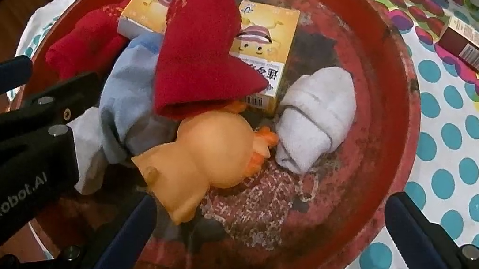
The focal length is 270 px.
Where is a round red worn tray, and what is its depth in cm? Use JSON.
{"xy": [260, 243], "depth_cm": 15.7}
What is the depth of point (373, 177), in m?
0.17
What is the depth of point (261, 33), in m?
0.19
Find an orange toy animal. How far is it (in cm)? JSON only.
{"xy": [216, 150], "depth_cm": 14.1}
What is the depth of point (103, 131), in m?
0.14
